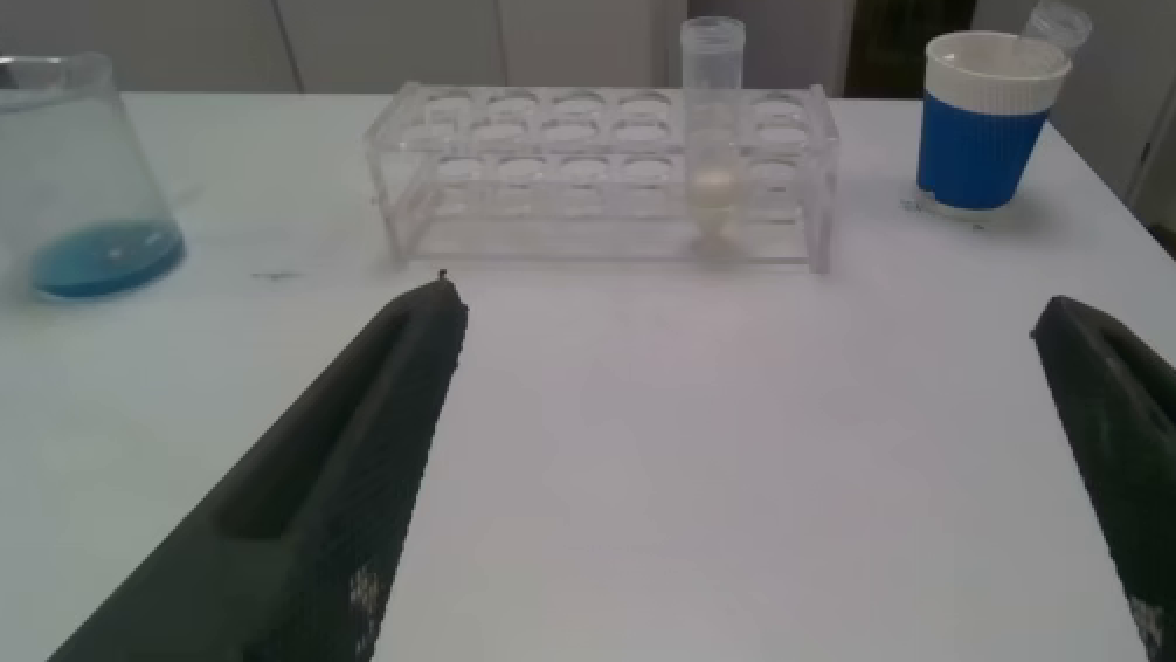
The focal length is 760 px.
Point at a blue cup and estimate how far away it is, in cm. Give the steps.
Location: (1011, 61)
Edges: (987, 211), (1000, 33)
Span in the image = √((1000 - 987)² + (211 - 33)²) = 178 px
Actual span ≈ 10.4 cm
Depth = focal length · actual span / span in the image = 760 · 10.4 / 178 = 44.4 cm
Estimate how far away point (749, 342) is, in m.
0.366
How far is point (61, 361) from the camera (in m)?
0.355
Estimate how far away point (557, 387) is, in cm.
34.1
